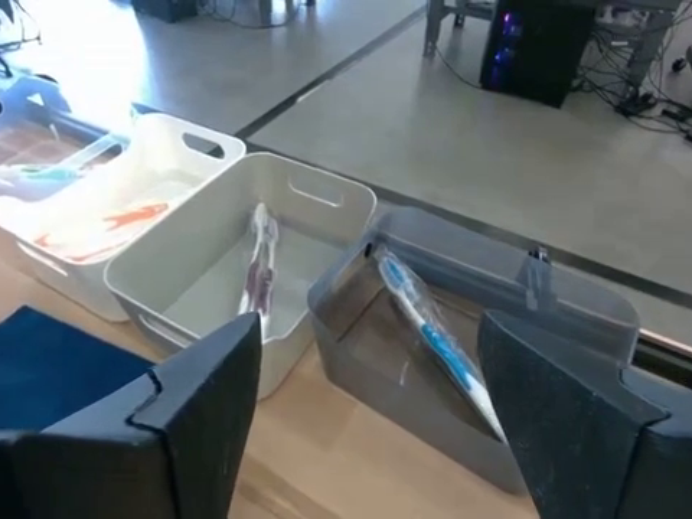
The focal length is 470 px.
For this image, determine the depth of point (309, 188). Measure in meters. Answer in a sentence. Relative to the camera, point (309, 188) sits at a depth of 0.436 m.
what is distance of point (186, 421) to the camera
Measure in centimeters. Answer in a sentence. Relative to the camera, point (186, 421) sits at a depth of 6.4 cm.
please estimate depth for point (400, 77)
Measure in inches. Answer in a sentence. In this image, the depth of point (400, 77) is roughly 105.6 in.
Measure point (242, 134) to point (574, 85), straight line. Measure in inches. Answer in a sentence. Point (574, 85) lies at a distance from point (242, 134) of about 72.8 in.
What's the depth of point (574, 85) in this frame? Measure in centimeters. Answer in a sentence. The distance from the camera to point (574, 85) is 261.3 cm.
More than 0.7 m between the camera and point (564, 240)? Yes.
